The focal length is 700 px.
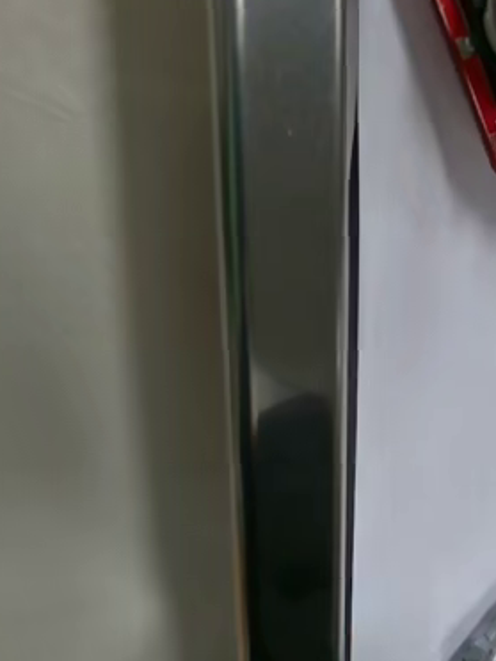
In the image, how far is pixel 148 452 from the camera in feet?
0.356

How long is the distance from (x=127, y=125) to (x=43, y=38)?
14mm

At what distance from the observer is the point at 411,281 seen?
110 millimetres

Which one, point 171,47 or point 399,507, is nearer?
point 171,47

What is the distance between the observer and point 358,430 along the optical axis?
0.380 ft

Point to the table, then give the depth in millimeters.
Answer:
[48, 313], 98 millimeters

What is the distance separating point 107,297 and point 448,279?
0.174 ft

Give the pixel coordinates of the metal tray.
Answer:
(281, 226)

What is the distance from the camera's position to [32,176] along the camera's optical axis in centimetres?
9.3

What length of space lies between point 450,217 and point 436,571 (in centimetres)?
6.7

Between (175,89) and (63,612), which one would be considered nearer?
(175,89)

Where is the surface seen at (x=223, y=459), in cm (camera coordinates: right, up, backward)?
(-0.4, -2.0, -11.1)

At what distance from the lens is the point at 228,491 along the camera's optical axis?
0.371 feet

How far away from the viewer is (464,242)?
110 millimetres

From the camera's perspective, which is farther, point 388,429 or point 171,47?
point 388,429

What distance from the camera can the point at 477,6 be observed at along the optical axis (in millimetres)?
95

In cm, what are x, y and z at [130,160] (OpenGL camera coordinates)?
(-1.5, 2.3, -9.5)

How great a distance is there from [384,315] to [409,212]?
0.054 feet

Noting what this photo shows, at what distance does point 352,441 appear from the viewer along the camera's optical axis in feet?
0.384
